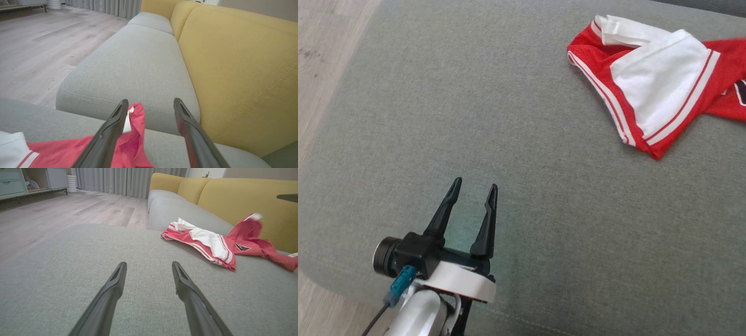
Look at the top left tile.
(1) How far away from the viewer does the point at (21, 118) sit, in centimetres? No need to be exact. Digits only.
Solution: 25
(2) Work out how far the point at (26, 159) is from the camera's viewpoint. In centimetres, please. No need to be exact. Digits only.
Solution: 17
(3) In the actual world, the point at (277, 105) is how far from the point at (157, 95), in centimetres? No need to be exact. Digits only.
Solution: 33
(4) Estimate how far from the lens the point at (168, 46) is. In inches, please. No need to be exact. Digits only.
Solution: 33
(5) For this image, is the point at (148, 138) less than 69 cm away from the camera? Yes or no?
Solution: yes
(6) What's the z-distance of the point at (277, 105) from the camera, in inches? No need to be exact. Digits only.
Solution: 11
